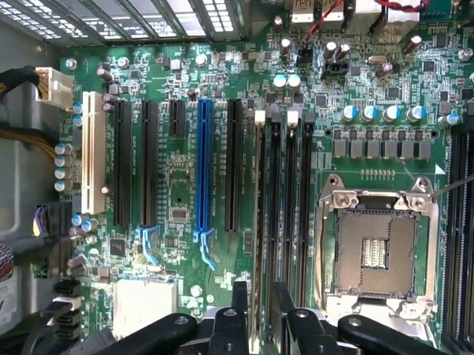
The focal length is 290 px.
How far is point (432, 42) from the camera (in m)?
0.185
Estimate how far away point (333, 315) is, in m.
0.194
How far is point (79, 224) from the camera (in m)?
0.213
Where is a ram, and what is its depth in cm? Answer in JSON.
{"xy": [259, 222], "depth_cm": 20.2}
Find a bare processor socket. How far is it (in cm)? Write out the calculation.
Location: (374, 248)
Edges: (315, 252), (434, 255)
Apparent size = √((434 - 315)² + (255 - 252)²) = 119 px
Physical size ≈ 7.6 cm
Depth = focal length × physical size / apparent size = 290 × 7.6 / 119 = 18.5 cm
